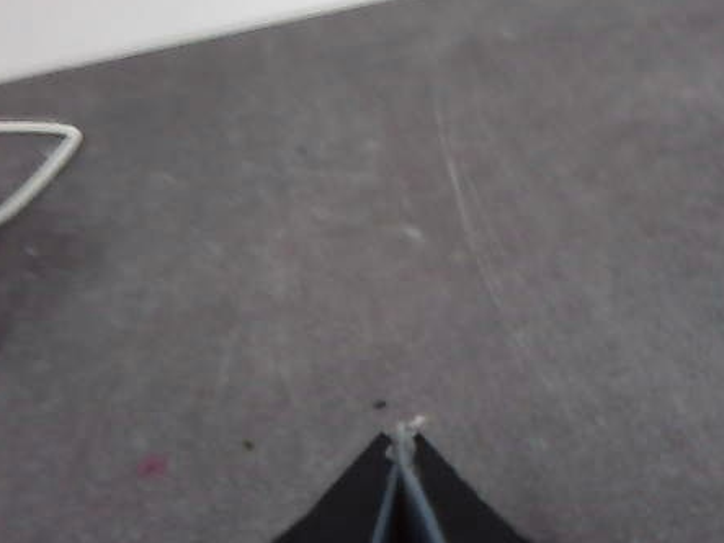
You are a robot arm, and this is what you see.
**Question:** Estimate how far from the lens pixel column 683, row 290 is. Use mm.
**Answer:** 309

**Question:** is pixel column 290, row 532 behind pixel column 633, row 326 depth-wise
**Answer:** no

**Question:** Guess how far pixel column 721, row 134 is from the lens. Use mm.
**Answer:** 408

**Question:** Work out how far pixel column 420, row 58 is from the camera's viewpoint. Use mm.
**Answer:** 578

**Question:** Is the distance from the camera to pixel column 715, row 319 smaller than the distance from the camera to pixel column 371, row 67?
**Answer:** yes

